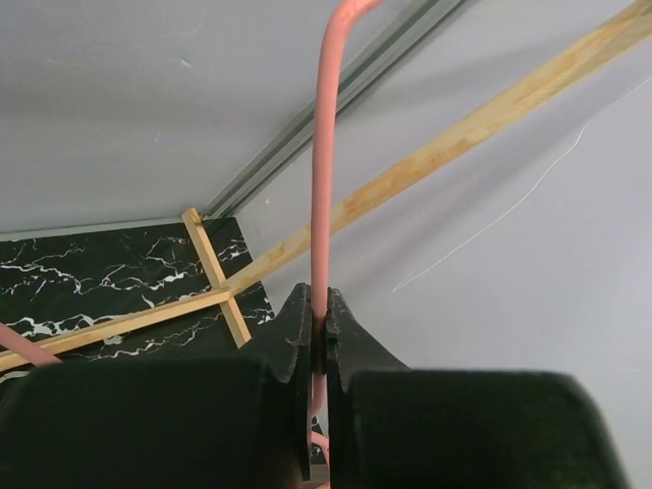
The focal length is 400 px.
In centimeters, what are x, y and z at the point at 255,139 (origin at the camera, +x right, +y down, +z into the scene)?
(-9.4, -14.2, 51.5)

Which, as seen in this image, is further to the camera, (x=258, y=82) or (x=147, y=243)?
(x=147, y=243)

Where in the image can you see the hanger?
(324, 183)

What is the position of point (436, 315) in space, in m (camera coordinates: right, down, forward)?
(0.125, 0.077, 0.457)

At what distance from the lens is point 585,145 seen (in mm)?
338

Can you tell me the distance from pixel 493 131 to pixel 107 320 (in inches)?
18.27

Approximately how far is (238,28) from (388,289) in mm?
326

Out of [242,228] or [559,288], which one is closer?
[559,288]

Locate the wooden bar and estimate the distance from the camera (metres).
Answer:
[458, 143], 0.330 metres

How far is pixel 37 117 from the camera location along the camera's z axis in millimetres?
331

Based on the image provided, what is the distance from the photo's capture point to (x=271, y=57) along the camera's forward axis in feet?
1.261

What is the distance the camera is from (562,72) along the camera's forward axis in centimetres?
27.5

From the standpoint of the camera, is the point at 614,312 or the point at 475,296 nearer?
the point at 614,312

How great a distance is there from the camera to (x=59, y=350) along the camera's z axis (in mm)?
403

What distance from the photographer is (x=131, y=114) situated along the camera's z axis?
0.376 meters

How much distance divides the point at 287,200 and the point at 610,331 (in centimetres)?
41.8

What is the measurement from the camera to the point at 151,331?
1.652ft

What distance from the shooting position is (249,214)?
0.654 m
